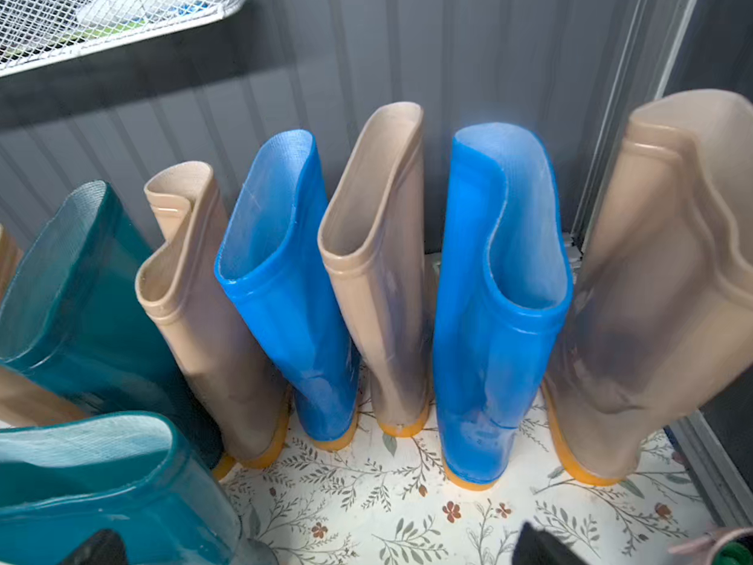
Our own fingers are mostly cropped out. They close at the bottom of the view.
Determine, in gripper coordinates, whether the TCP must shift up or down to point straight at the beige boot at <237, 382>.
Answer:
down
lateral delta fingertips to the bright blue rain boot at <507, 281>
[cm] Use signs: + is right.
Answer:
+9.0
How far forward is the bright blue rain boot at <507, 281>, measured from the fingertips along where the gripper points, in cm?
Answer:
12.9
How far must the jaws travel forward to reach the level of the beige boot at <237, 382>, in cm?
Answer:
22.3
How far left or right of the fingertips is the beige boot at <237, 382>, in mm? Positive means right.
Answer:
-77
